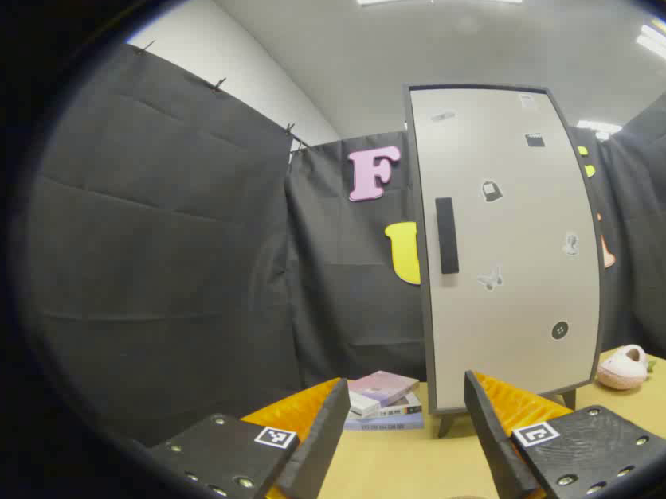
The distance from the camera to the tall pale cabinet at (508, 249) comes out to 0.384 m.
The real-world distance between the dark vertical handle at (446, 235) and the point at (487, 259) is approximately 0.093 m.
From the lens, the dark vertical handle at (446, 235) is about 0.425 m away.
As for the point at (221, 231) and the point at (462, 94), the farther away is the point at (221, 231).
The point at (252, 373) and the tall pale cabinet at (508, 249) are 1.042 m apart.
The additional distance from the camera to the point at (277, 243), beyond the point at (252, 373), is 0.349 m.
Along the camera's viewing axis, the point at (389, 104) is 2.532 m out.
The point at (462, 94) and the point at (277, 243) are 1.070 m apart.
